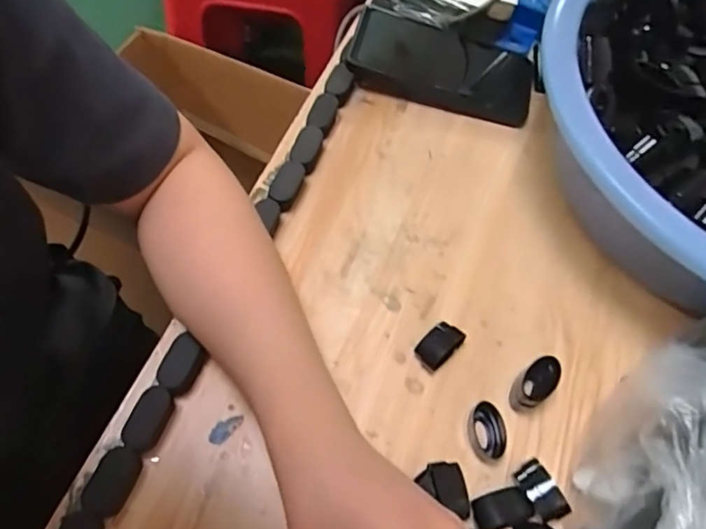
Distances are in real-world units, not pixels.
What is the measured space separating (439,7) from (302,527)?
17.84 inches

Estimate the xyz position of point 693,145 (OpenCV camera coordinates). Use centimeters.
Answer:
(19.6, -6.9, 32.2)

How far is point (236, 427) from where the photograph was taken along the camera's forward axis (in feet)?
1.105

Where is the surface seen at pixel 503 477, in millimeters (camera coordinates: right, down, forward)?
(92, 130, 337)

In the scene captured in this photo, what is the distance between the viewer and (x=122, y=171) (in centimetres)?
30.4

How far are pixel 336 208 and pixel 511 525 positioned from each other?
9.50 inches

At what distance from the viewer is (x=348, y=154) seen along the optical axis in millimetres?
447

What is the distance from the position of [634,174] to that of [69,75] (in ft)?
1.011

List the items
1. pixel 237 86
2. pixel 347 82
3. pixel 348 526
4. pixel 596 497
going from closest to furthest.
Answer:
pixel 348 526 < pixel 596 497 < pixel 347 82 < pixel 237 86

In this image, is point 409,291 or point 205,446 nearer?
point 205,446

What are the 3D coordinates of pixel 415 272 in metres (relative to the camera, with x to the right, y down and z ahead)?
(0.046, 0.006, 0.402)

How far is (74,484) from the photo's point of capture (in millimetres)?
306

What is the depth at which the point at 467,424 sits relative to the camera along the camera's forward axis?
13.81 inches

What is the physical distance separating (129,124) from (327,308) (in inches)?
6.82

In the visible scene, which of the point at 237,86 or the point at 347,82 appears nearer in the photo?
the point at 347,82

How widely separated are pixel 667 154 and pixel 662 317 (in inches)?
5.13

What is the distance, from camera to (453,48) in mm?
497

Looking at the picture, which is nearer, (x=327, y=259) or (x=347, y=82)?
(x=327, y=259)

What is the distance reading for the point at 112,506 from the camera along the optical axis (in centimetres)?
29.7

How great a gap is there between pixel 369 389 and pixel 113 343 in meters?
0.227

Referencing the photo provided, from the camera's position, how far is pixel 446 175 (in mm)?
450

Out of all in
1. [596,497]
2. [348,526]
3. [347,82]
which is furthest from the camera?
[347,82]

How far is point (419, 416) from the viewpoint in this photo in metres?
0.352
